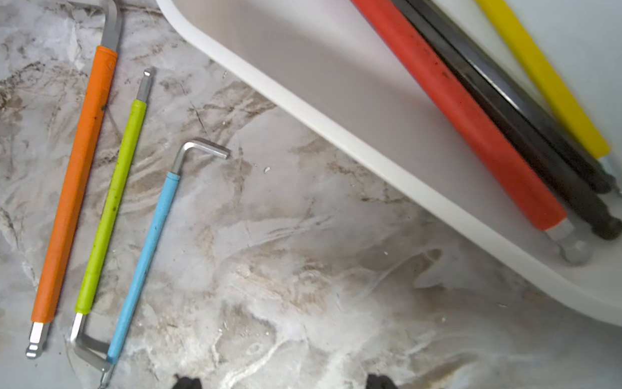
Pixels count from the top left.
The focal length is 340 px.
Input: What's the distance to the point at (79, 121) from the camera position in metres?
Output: The depth is 0.192 m.
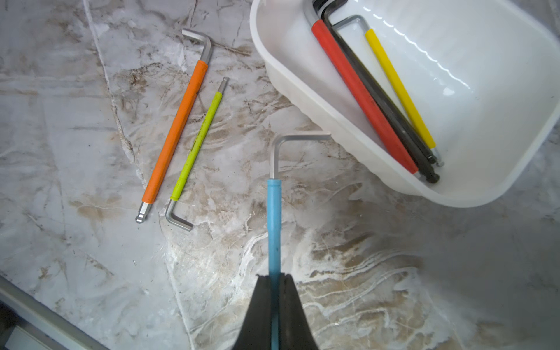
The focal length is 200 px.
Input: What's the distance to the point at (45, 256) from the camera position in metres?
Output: The depth is 0.213 m.
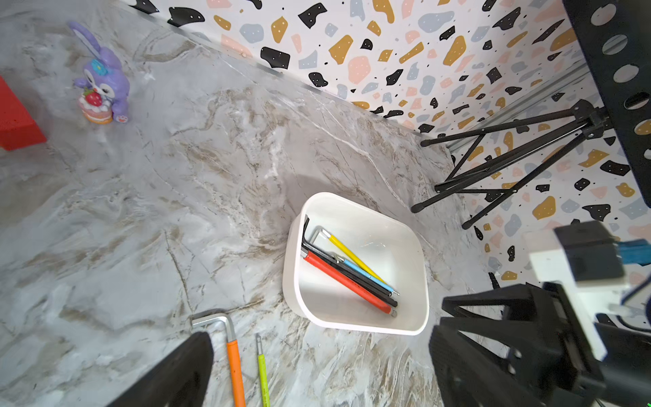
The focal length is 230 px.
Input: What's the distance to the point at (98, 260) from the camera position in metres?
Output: The depth is 0.219 m.
